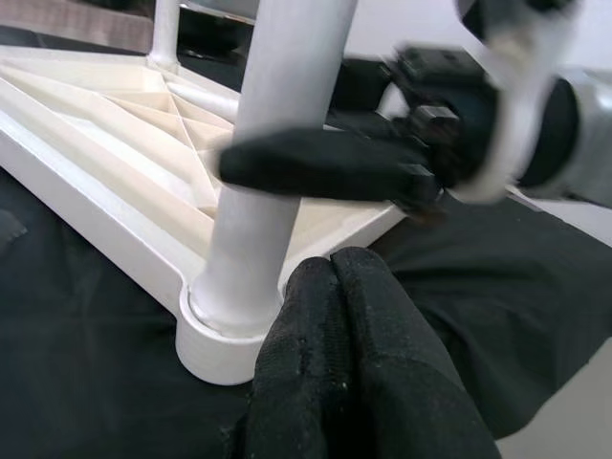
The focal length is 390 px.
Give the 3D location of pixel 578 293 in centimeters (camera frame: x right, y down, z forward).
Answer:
(25.3, 6.1, 36.8)

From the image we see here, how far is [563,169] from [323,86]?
0.102m

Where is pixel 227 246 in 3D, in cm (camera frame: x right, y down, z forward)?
(-3.6, 0.7, 16.7)

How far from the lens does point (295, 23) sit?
12.7 cm

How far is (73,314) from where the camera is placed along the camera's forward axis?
19.9 centimetres

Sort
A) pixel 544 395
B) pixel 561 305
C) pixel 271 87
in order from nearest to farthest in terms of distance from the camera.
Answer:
pixel 271 87 < pixel 544 395 < pixel 561 305

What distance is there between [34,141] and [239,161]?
22.8 cm

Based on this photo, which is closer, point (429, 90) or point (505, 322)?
point (429, 90)

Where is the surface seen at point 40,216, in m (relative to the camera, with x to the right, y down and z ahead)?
(-0.177, -0.008, 0.254)

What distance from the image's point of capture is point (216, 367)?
18.1 centimetres

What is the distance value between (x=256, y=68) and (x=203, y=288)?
0.328 ft

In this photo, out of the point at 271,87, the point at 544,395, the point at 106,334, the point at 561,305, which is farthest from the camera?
the point at 561,305

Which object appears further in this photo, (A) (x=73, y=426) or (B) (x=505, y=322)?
(B) (x=505, y=322)

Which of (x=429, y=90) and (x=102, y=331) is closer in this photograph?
(x=429, y=90)

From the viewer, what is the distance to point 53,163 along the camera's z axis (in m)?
0.250

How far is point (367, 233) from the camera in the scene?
1.030ft

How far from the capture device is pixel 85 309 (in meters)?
0.204

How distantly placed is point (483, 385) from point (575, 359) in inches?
3.89

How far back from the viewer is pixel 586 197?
0.544ft

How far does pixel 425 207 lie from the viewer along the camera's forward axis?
5.11 inches

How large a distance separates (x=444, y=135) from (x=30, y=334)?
20.3cm

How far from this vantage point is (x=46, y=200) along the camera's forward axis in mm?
259
